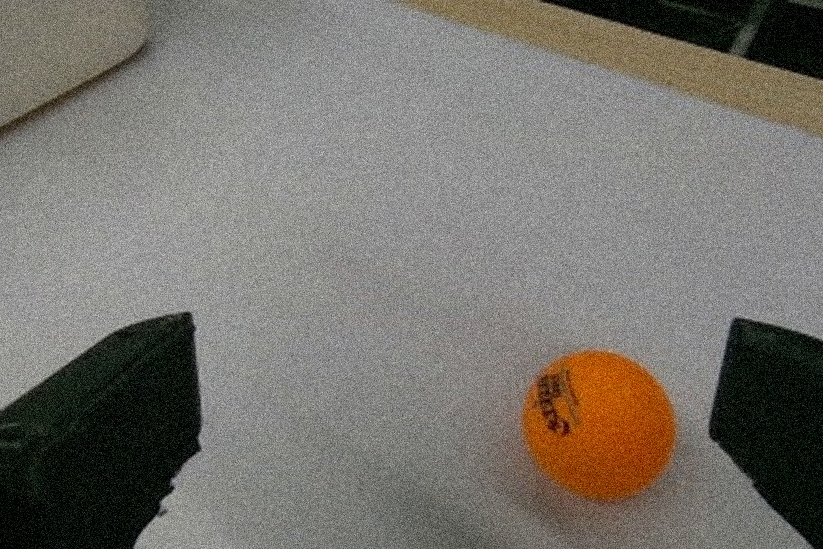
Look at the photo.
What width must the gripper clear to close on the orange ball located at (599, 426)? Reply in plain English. Measured across, the orange ball located at (599, 426) comes to 3.8 cm.
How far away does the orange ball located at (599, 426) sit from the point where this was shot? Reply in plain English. The range from the camera to the orange ball located at (599, 426) is 13.1 cm.
